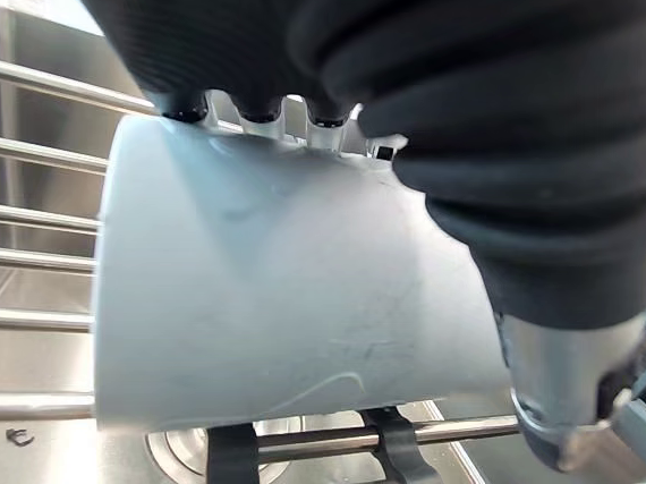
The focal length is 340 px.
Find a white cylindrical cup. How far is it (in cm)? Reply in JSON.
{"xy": [273, 302], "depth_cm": 8.6}
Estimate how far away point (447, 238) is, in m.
0.102
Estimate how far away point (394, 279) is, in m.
0.097
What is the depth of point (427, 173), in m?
0.060
